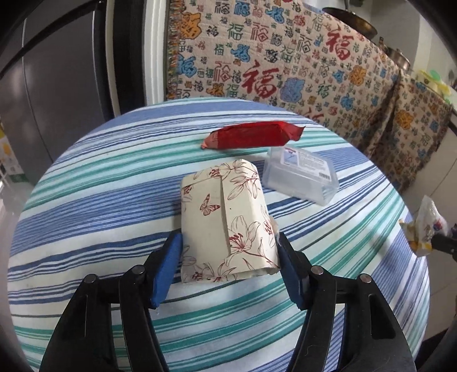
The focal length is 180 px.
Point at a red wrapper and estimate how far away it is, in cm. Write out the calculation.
Position in the image: (251, 137)
Opposite edges: (251, 122), (253, 148)
Apparent span = √((253 - 251)² + (148 - 122)²) = 26 px
True span ≈ 3.0 cm
Depth = focal length · true span / apparent span = 180 · 3.0 / 26 = 20.8 cm
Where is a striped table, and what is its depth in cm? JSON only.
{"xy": [86, 200], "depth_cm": 14.6}
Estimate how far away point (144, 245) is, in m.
0.131
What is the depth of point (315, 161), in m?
0.187
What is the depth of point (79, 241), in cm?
11.7
